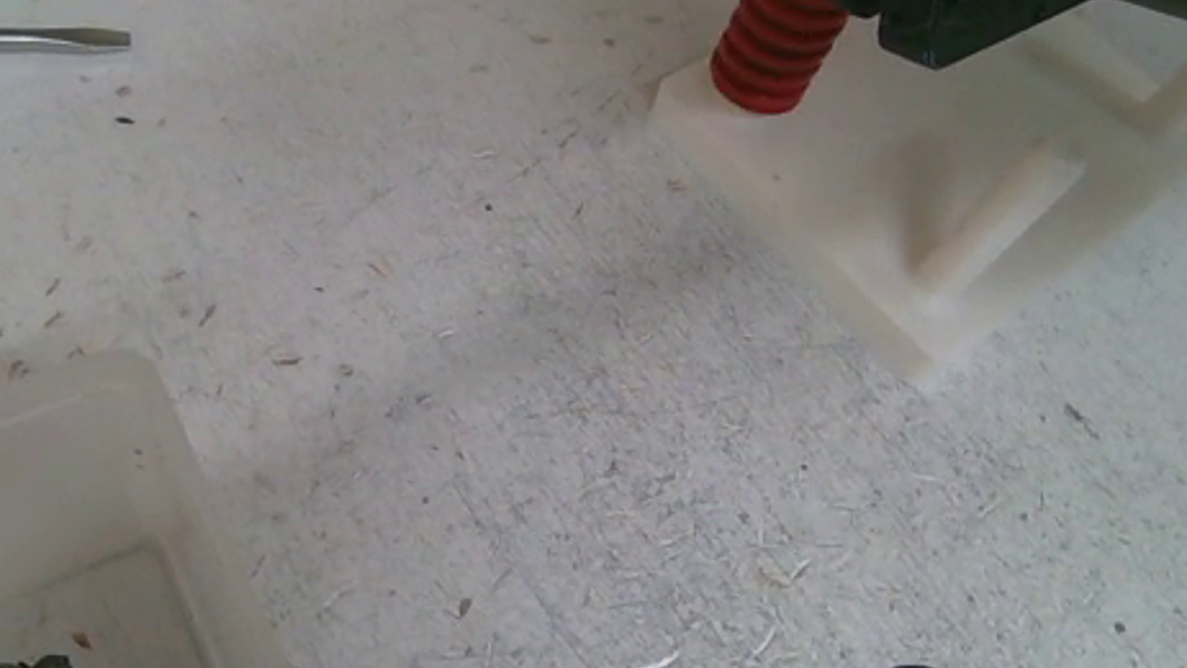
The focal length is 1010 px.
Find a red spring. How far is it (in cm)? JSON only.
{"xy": [779, 37], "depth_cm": 27.6}
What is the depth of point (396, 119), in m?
0.31
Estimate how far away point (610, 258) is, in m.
0.29
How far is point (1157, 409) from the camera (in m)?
0.29
